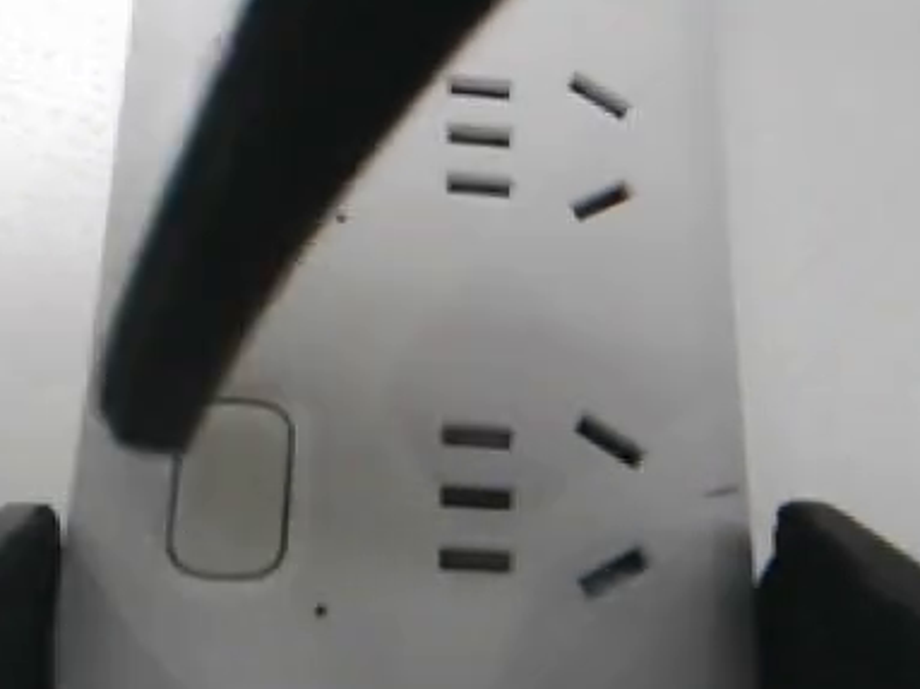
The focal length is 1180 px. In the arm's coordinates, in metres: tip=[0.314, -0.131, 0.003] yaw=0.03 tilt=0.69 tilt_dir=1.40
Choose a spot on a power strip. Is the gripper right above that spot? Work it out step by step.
Power strip: pixel (414, 666)
Spot straight below the gripper: (425, 638)
Gap right in the image ≈ -0.003 m
Gap up in the image ≈ -0.003 m
Image right, in the arm's axes = (cos(yaw), sin(yaw)) = (cos(0.03), sin(0.03)) = (1.000, 0.030)
Image up, in the arm's axes = (-sin(yaw), cos(yaw)) = (-0.030, 1.000)
Move = gap right * image right + gap up * image up = -0.003 * (1.000, 0.030) + (-0.003) * (-0.030, 1.000) = (-0.003, -0.003) m
New position = tip + move = (0.314, -0.131) + (-0.003, -0.003) = (0.311, -0.134) m
Distance to move = sqrt((-0.003)^2 + (-0.003)^2) = 0.004 m
Lined up (within 0.02 m)? 0.004 < 0.02, so yes
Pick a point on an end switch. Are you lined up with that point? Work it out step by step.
End switch: pixel (226, 493)
Spot straight below the gripper: (425, 638)
Gap right in the image ≈ -0.021 m
Gap up in the image ≈ 0.014 m
Image right, in the arm's axes = (cos(yaw), sin(yaw)) = (cos(0.03), sin(0.03)) = (1.000, 0.030)
Image up, in the arm's axes = (-sin(yaw), cos(yaw)) = (-0.030, 1.000)
Move = gap right * image right + gap up * image up = -0.021 * (1.000, 0.030) + 0.014 * (-0.030, 1.000) = (-0.021, 0.013) m
New position = tip + move = (0.314, -0.131) + (-0.021, 0.013) = (0.293, -0.118) m
Distance to move = sqrt((-0.021)^2 + 0.013^2) = 0.025 m
Lined up (within 0.02 m)? 0.025 >= 0.02, so no
